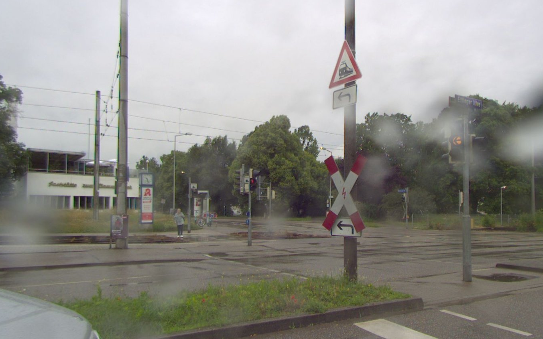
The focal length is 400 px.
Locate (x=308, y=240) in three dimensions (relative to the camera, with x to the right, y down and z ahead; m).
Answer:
(0.63, 1.17, 6.70)

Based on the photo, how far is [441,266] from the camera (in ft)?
30.8

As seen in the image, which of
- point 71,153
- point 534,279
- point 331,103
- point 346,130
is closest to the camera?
point 331,103

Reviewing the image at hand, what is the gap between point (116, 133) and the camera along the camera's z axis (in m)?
15.6

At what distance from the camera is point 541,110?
58254mm

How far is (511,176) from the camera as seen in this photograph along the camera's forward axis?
48.4m

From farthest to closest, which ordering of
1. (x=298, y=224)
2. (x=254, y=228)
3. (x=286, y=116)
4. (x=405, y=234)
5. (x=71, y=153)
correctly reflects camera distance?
1. (x=286, y=116)
2. (x=71, y=153)
3. (x=254, y=228)
4. (x=298, y=224)
5. (x=405, y=234)

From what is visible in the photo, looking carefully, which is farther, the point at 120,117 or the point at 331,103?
the point at 120,117

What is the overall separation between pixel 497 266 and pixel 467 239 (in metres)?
2.28

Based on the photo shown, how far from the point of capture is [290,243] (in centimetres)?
661

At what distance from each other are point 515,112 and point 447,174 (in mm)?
16090

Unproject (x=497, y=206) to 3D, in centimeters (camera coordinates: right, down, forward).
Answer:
(2900, 451, 4935)

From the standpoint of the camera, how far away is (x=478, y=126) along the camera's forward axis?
166ft

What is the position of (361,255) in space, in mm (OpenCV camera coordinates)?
(1491, 1369, 6432)

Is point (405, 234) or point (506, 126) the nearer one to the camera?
point (405, 234)

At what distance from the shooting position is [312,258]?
21.5 feet

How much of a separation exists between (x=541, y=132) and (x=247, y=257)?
182 feet

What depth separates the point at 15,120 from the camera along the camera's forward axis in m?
65.4

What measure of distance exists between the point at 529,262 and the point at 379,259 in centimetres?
528

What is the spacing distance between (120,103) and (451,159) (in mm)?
12394

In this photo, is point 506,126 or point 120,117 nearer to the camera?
point 120,117

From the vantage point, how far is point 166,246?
15358mm

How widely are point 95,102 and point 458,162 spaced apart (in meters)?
25.9
